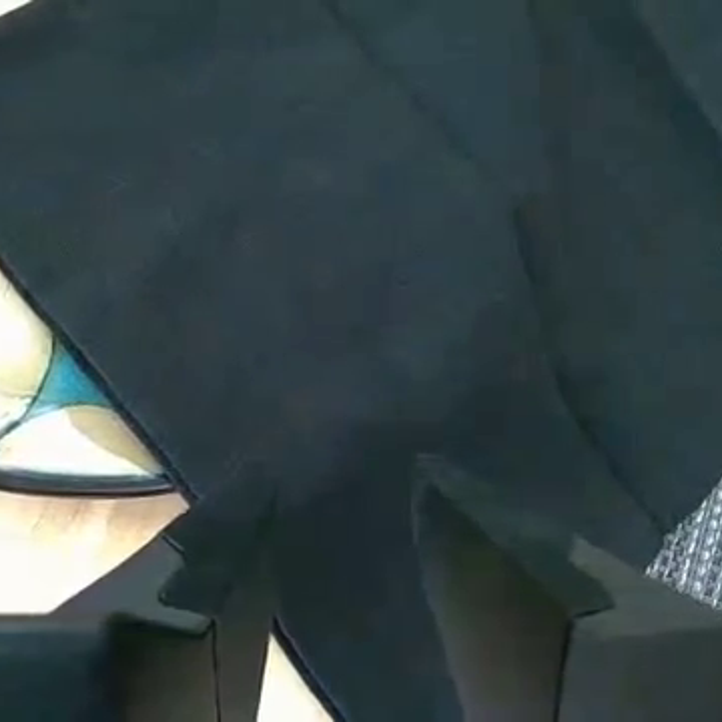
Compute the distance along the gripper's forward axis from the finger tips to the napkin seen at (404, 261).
Approximately 3 in
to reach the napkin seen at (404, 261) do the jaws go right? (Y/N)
Y
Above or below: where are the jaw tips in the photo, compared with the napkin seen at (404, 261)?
Below
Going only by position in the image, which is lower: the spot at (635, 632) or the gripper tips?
The spot at (635, 632)
